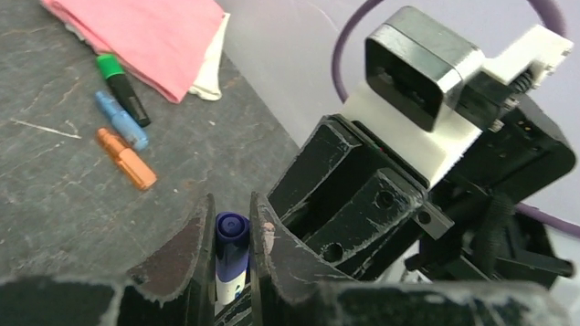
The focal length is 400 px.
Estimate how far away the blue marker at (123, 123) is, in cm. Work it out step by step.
True span ≈ 8.7 cm
Edge pixels: (96, 93), (145, 147)
Span in pixels = √((145 − 96)² + (147 − 93)²) = 73 px
Distance = focal length × true span / span in pixels = 400 × 8.7 / 73 = 47.7 cm
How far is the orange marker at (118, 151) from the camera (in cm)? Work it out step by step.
True span ≈ 8.6 cm
Edge pixels: (98, 129), (150, 185)
Span in pixels = √((150 − 98)² + (185 − 129)²) = 76 px
Distance = focal length × true span / span in pixels = 400 × 8.6 / 76 = 45.3 cm
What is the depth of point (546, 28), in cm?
16.5
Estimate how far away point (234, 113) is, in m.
0.622
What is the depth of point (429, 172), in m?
0.182
